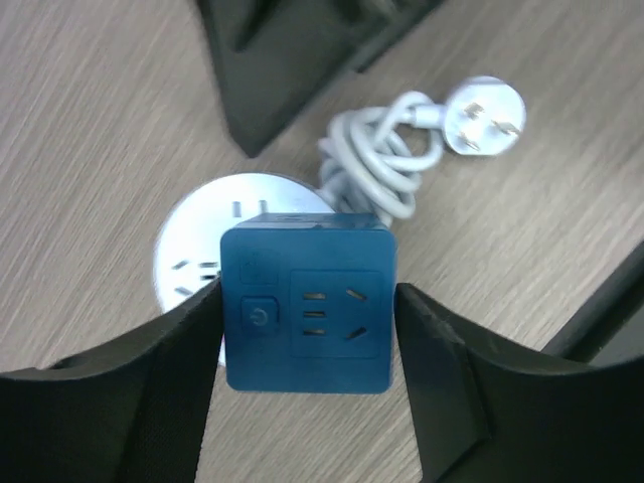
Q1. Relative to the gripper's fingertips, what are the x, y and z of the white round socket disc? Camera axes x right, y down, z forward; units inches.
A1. (-2.7, -0.5, 2.2)

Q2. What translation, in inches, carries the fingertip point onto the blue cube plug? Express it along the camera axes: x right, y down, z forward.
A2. (0.0, -0.3, -0.8)

